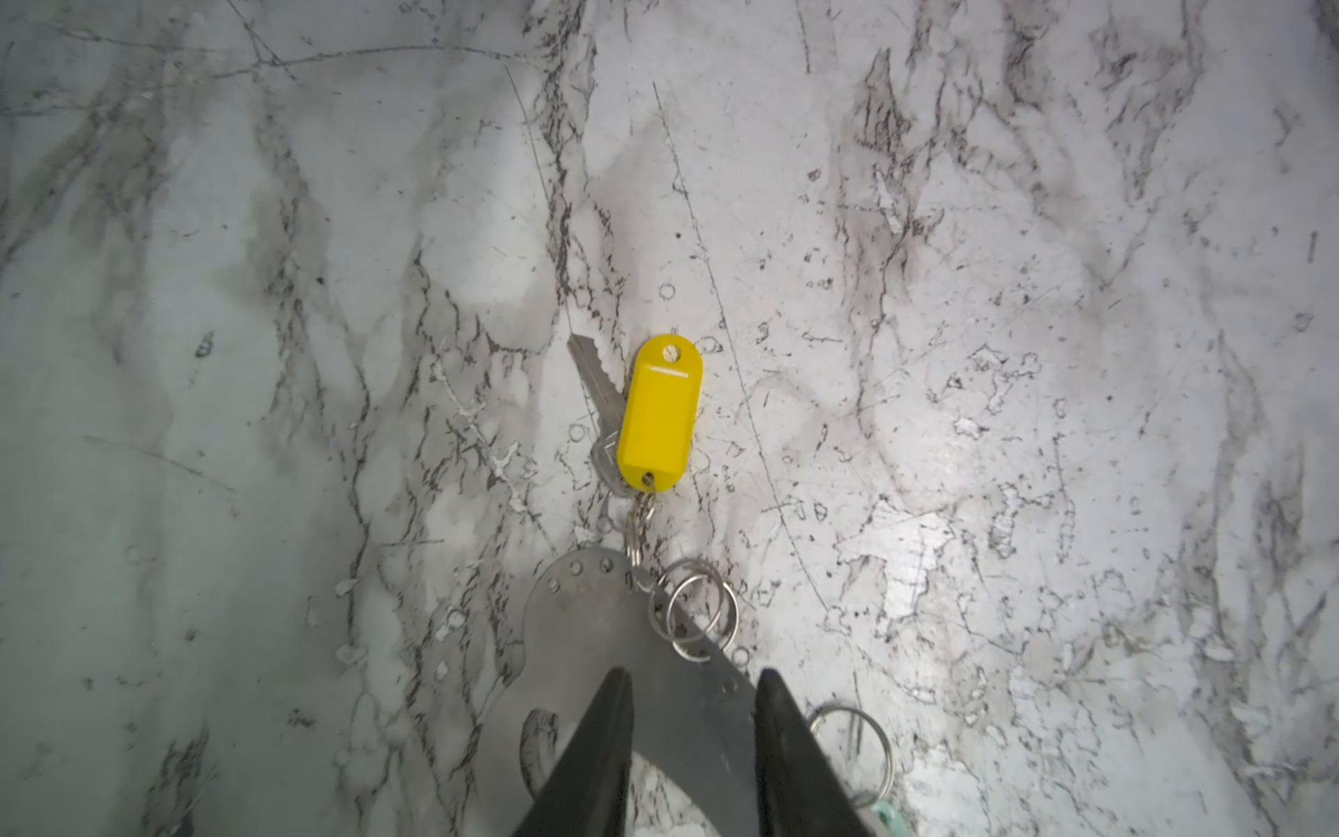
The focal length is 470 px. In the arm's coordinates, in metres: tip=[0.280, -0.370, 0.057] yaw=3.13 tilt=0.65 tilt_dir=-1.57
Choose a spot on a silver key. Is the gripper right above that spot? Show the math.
Silver key: pixel (602, 390)
Going straight down, the gripper lands at: (685, 641)
Error right in the image ~ -0.027 m
Error up in the image ~ 0.073 m
Image right, in the arm's axes = (cos(yaw), sin(yaw)) = (cos(3.13), sin(3.13)) = (-1.000, 0.012)
Image up, in the arm's axes = (-sin(yaw), cos(yaw)) = (-0.012, -1.000)
Move = error right * image right + error up * image up = -0.027 * (-1.000, 0.012) + 0.073 * (-0.012, -1.000) = (0.026, -0.073) m
Goal = tip + move = (0.280, -0.370) + (0.026, -0.073) = (0.306, -0.443) m
Length of the move = sqrt(0.026**2 + (-0.073)**2) = 0.077 m
Lined up (within 0.02 m)? 0.077 >= 0.02, so no
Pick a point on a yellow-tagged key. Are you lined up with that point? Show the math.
Yellow-tagged key: pixel (657, 420)
Going straight down, the gripper lands at: (685, 641)
Error right in the image ~ -0.008 m
Error up in the image ~ 0.062 m
Image right, in the arm's axes = (cos(yaw), sin(yaw)) = (cos(3.13), sin(3.13)) = (-1.000, 0.012)
Image up, in the arm's axes = (-sin(yaw), cos(yaw)) = (-0.012, -1.000)
Move = error right * image right + error up * image up = -0.008 * (-1.000, 0.012) + 0.062 * (-0.012, -1.000) = (0.007, -0.062) m
Goal = tip + move = (0.280, -0.370) + (0.007, -0.062) = (0.287, -0.432) m
Length of the move = sqrt(0.007**2 + (-0.062)**2) = 0.062 m
Lined up (within 0.02 m)? 0.062 >= 0.02, so no
